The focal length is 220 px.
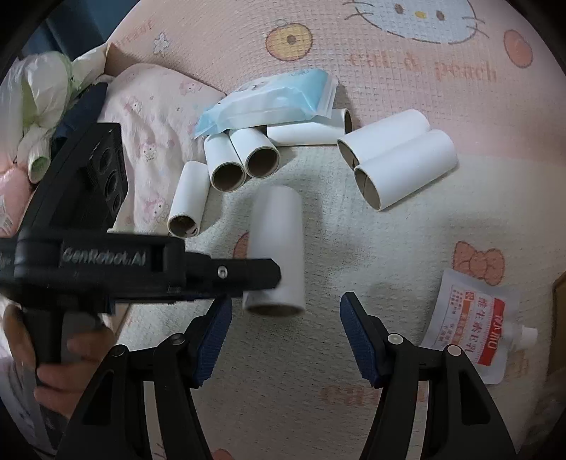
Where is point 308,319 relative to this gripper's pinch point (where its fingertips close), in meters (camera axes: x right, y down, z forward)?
(0.018, 0.023, 0.022)

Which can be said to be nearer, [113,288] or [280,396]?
[113,288]

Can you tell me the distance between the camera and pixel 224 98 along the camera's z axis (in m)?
0.238

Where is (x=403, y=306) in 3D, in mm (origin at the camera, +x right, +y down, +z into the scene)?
(86, 49, 132)

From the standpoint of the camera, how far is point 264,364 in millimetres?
141

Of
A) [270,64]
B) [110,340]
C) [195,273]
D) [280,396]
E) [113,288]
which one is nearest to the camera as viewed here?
[113,288]

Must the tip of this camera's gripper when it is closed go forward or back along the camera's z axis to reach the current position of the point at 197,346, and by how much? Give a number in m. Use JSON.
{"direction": "back", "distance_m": 0.058}

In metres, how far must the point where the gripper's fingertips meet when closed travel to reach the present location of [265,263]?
0.024

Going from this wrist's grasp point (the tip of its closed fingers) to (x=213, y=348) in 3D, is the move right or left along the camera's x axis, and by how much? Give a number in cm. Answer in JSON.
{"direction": "left", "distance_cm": 3.1}

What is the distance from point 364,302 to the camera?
144 millimetres

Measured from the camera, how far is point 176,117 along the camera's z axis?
0.907ft

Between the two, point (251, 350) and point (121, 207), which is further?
point (121, 207)

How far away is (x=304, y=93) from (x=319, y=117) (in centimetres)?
4.3

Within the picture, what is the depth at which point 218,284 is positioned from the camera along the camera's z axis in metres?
0.105

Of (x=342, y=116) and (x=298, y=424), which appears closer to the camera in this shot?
(x=298, y=424)

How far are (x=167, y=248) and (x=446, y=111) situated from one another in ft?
1.095

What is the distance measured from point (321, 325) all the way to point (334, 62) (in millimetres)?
306

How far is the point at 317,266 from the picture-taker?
0.172 metres

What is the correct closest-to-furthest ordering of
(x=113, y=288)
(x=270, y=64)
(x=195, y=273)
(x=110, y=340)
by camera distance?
(x=113, y=288)
(x=195, y=273)
(x=110, y=340)
(x=270, y=64)

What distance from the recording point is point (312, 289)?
6.40 inches

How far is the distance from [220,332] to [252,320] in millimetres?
73

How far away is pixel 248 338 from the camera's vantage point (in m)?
0.156

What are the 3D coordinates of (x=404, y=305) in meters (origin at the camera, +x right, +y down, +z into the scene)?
(0.086, 0.048, 0.132)

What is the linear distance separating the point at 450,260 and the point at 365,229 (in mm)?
78

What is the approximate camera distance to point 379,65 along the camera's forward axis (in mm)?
195

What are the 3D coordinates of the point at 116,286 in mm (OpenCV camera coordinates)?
(-68, 20, 69)

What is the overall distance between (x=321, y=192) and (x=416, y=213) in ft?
0.311
